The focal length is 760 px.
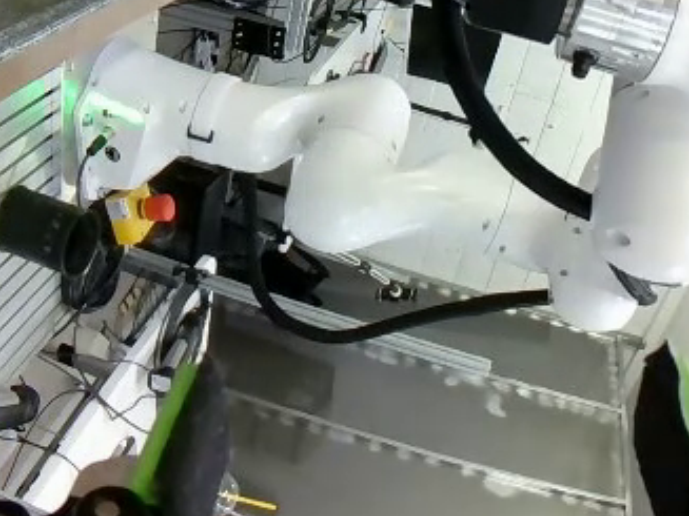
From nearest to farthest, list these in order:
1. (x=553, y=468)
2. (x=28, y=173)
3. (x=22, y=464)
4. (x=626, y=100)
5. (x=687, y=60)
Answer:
(x=687, y=60)
(x=626, y=100)
(x=28, y=173)
(x=22, y=464)
(x=553, y=468)

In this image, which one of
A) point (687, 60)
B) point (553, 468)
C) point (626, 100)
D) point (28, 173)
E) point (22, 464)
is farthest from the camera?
point (553, 468)

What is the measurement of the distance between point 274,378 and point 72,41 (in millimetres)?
2945

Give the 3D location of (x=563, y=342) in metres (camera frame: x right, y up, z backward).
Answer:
(1.209, -0.484, -4.122)

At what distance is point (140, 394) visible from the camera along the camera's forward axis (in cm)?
113.9

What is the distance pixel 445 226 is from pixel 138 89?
404 millimetres

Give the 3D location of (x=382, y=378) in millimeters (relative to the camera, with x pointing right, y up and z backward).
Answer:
(174, -567, -3570)

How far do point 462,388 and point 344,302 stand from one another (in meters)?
0.772

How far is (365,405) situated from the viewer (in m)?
3.396

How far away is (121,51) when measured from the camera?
2.987 feet

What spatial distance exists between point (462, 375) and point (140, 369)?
274.4 centimetres

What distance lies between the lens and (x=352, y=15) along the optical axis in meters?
2.227

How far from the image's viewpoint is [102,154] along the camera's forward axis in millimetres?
931

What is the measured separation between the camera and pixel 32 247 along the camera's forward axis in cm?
82.1

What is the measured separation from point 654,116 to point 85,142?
70.4 centimetres

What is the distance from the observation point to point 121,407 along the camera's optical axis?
3.517 feet

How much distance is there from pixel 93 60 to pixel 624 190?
690mm

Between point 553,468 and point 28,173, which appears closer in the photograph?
point 28,173

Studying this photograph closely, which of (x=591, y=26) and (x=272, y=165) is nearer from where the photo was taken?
(x=591, y=26)

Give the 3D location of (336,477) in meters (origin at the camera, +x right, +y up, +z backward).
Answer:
(-0.040, -0.887, -3.011)

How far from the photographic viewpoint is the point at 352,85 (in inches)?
36.21

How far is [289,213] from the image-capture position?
2.898 ft
